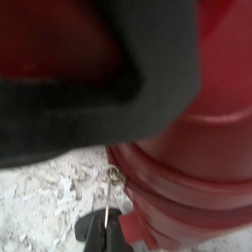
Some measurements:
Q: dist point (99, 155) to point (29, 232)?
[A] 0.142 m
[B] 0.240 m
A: A
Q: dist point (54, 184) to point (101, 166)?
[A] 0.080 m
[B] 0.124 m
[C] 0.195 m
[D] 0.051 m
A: A
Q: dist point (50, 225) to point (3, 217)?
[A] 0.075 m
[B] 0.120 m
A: A
